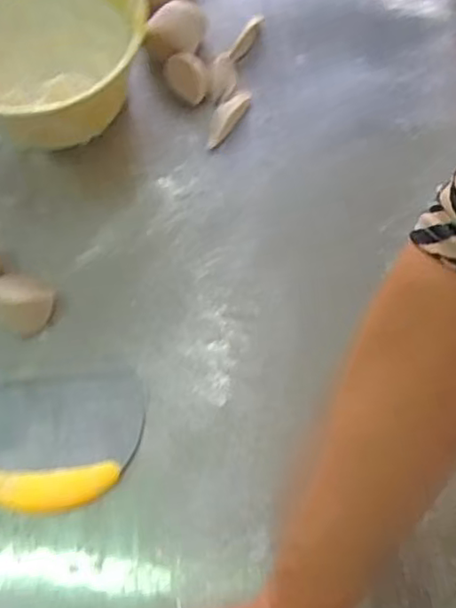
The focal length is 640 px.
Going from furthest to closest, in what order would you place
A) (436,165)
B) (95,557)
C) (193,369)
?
(436,165) > (193,369) > (95,557)

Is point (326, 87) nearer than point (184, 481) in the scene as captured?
No

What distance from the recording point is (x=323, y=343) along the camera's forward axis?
560mm

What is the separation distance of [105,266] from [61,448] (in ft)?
0.559

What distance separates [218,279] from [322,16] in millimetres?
326

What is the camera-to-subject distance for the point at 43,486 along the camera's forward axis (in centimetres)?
51.0

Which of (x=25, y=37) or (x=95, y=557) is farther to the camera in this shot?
(x=25, y=37)

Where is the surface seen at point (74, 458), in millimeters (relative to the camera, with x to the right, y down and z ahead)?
(-127, 129, 520)

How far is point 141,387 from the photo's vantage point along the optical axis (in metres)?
0.546

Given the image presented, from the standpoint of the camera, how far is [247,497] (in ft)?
1.661

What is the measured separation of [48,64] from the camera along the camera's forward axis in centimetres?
62.7

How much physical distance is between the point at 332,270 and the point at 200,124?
0.203 metres

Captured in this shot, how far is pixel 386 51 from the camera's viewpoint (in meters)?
0.692

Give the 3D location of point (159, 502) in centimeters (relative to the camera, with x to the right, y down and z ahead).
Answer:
(-5.6, 16.2, 50.7)

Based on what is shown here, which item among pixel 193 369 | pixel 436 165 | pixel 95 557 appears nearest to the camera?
pixel 95 557

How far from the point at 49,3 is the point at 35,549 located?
509 millimetres

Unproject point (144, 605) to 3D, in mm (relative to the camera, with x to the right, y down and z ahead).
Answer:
(-65, 234, 475)

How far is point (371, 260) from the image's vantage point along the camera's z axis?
1.946 feet

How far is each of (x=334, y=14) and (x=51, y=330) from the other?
1.474ft

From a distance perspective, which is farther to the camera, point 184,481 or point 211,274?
point 211,274

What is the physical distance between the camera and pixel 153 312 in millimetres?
573

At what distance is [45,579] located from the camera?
48.6cm

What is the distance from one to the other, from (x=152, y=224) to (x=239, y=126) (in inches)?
5.45
